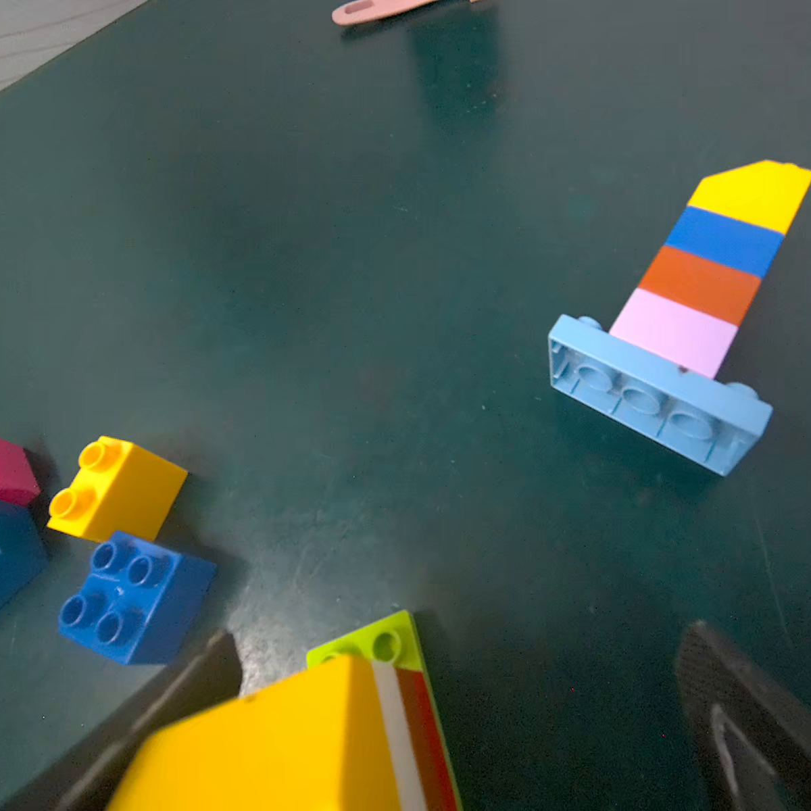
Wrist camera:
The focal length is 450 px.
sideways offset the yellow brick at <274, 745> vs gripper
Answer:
Left 2.1 cm.
